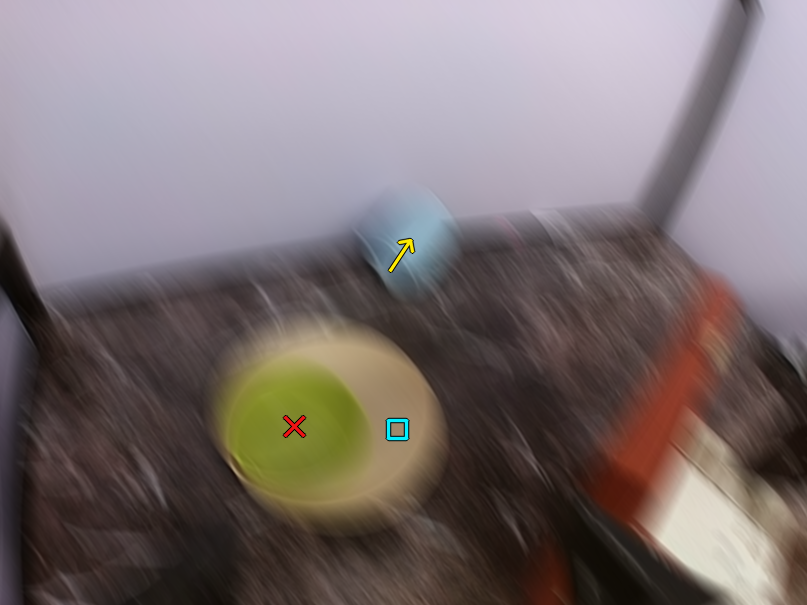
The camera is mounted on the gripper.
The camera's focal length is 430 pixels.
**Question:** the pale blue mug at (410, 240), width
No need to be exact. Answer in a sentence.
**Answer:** I'd estimate 81 mm.

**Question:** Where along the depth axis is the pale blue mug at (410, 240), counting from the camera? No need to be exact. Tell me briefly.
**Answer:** Around 502 mm.

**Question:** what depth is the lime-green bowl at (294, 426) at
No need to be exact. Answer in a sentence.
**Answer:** The camera is 364 mm from the lime-green bowl at (294, 426).

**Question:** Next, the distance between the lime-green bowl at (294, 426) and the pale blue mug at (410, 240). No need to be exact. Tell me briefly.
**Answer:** Close to 252 mm.

